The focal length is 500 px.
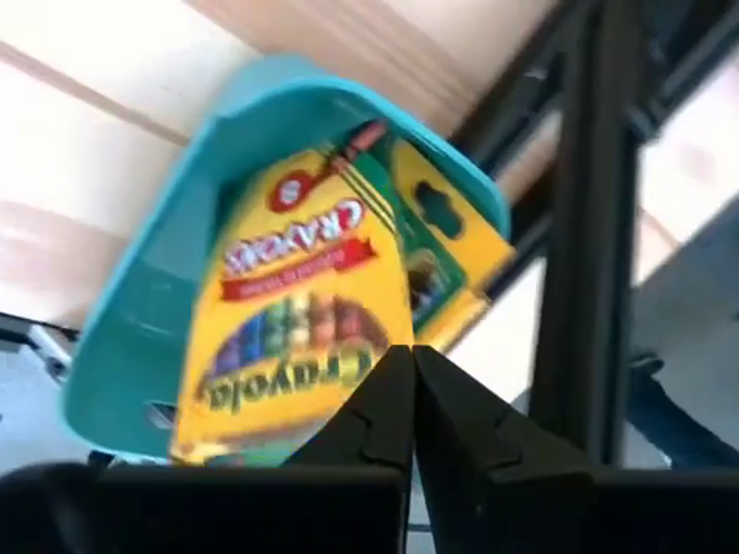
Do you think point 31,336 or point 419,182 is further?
point 31,336

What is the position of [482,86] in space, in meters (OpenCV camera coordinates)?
(0.046, -0.078, 0.205)

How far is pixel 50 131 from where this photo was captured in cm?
16.5

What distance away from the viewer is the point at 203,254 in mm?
207

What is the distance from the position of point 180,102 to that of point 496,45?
4.76 inches

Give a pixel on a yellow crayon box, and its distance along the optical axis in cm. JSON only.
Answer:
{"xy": [287, 308], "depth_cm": 14.1}

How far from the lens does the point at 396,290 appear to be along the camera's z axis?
131 millimetres

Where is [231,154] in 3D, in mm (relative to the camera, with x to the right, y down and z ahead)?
(-49, -44, 179)

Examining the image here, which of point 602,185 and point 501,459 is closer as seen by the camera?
point 501,459

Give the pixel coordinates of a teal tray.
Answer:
(179, 200)

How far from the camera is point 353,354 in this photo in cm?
12.6

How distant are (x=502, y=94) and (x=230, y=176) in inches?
4.32

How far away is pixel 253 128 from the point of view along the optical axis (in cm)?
17.4

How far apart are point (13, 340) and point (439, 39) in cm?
21.3

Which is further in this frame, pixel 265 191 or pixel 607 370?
pixel 265 191

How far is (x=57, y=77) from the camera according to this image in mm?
156

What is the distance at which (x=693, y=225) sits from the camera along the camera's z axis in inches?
11.91

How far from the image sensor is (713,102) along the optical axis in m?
0.246

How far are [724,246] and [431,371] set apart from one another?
1.951 m
